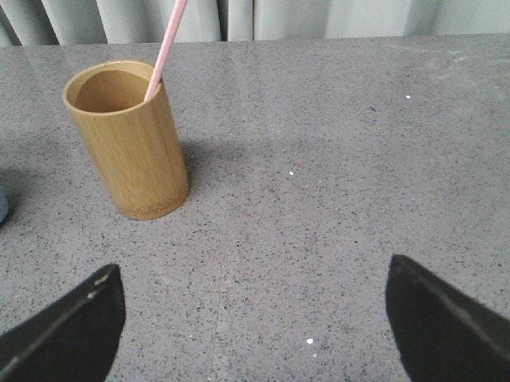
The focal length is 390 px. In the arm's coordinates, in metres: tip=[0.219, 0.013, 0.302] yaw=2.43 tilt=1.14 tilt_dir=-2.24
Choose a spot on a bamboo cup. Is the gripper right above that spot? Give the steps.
Bamboo cup: at (128, 133)
Going straight down, the gripper lands: below the image
Offset right in the image ≈ -0.106 m
Offset up in the image ≈ 0.182 m
Image right, in the arm's axes = (cos(yaw), sin(yaw)) = (cos(2.43), sin(2.43)) = (-0.757, 0.653)
Image up, in the arm's axes = (-sin(yaw), cos(yaw)) = (-0.653, -0.757)
Move = offset right × image right + offset up × image up = -0.106 × (-0.757, 0.653) + 0.182 × (-0.653, -0.757) = (-0.039, -0.207) m
Goal = tip + move = (0.219, 0.013) + (-0.039, -0.207) = (0.180, -0.194) m
Distance to move = √((-0.039)² + (-0.207)²) = 0.211 m
Lined up (within 0.02 m)? 0.211 ≥ 0.02, so no
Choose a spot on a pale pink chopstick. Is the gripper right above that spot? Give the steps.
Pale pink chopstick: at (162, 60)
Going straight down, the gripper lands: below the image
Offset right in the image ≈ -0.076 m
Offset up in the image ≈ 0.220 m
Image right, in the arm's axes = (cos(yaw), sin(yaw)) = (cos(2.43), sin(2.43)) = (-0.757, 0.653)
Image up, in the arm's axes = (-sin(yaw), cos(yaw)) = (-0.653, -0.757)
Move = offset right × image right + offset up × image up = -0.076 × (-0.757, 0.653) + 0.220 × (-0.653, -0.757) = (-0.086, -0.216) m
Goal = tip + move = (0.219, 0.013) + (-0.086, -0.216) = (0.133, -0.203) m
Distance to move = √((-0.086)² + (-0.216)²) = 0.232 m
Lined up (within 0.02 m)? 0.232 ≥ 0.02, so no
